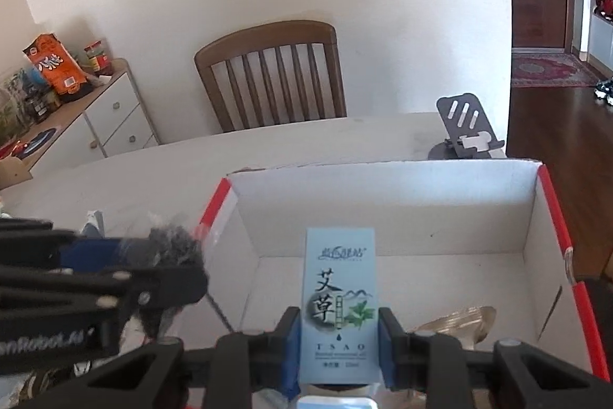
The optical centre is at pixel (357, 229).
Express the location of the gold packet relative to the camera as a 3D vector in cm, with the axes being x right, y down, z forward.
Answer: (8.6, 7.2, 26.9)
